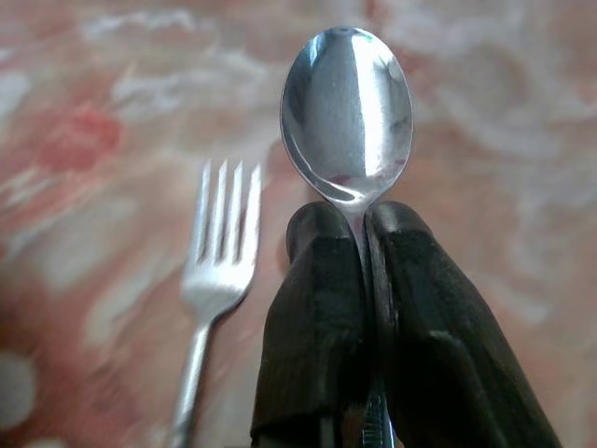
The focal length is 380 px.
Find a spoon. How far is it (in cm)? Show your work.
Location: (347, 112)
Endpoints: (294, 164), (405, 164)
Size in pixels = 405 − 294 = 111 px
Real size ≈ 3.7 cm
Distance = focal length × real size / size in pixels = 380 × 3.7 / 111 = 12.7 cm
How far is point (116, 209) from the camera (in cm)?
14.0
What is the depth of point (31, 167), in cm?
15.1
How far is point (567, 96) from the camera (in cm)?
20.0
